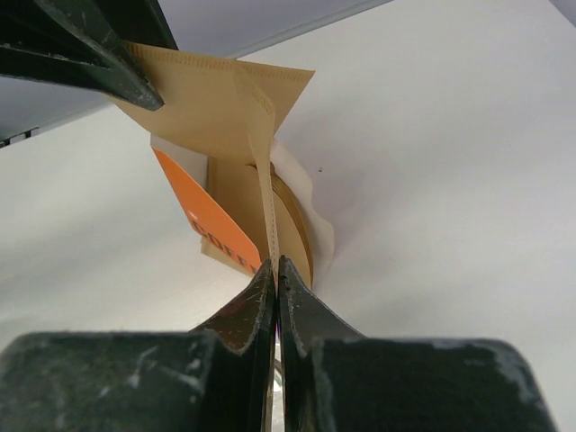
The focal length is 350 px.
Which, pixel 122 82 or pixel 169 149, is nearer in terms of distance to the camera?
pixel 122 82

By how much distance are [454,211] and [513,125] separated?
11.7cm

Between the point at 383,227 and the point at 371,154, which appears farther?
the point at 371,154

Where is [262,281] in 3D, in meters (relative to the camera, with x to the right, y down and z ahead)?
(-0.008, 0.020, 0.114)

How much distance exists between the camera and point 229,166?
0.291m

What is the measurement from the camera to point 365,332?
30.2cm

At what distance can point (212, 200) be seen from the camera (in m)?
0.234

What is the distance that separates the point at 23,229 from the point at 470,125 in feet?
1.626

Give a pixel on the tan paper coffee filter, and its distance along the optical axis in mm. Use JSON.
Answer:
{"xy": [217, 86], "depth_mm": 156}

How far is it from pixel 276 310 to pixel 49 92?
522 mm

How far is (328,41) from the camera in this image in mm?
430

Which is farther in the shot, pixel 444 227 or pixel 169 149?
pixel 444 227

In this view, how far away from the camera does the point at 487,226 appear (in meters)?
0.320

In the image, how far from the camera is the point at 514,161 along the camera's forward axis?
339 millimetres

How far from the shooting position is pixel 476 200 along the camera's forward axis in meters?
0.331

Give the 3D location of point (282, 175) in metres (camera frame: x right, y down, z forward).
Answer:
(-0.004, -0.033, 0.273)

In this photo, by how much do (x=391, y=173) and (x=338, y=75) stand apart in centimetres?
14.0

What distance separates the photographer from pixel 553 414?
26.2cm
